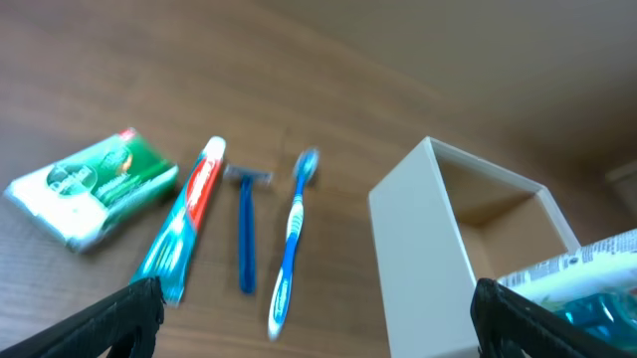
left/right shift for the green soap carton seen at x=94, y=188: 0.151 m left.
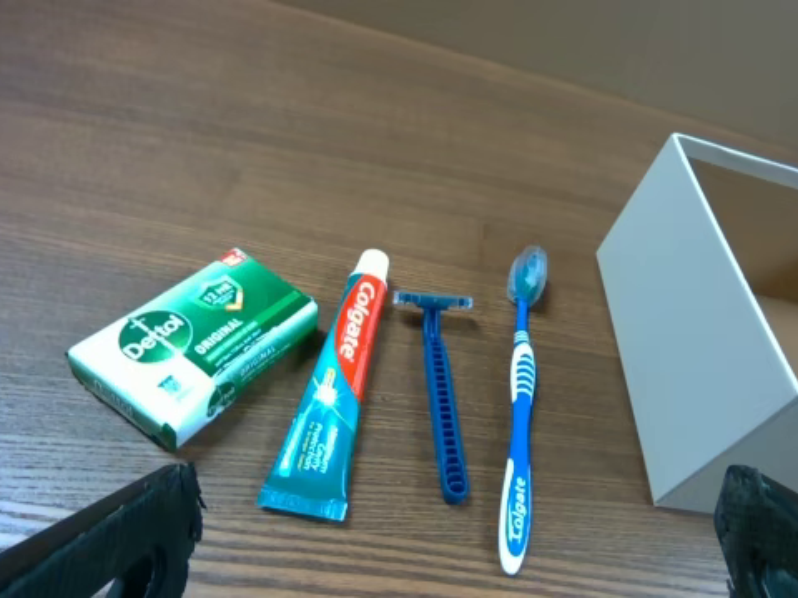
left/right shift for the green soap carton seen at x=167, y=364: 0.117 m left.
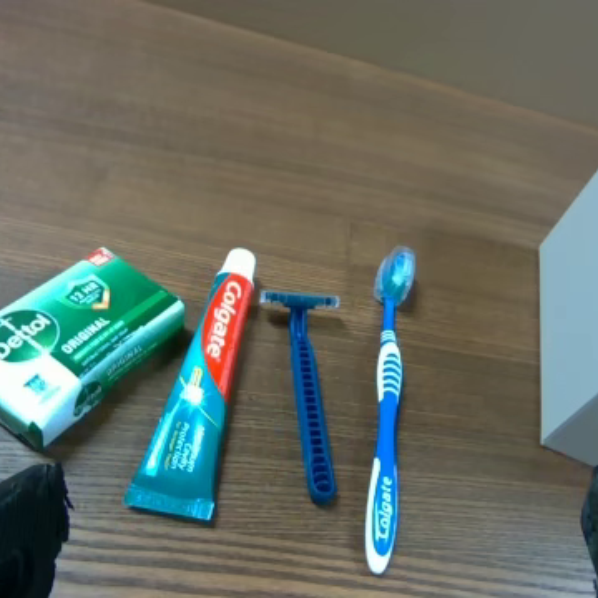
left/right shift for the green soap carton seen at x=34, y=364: 0.117 m left.
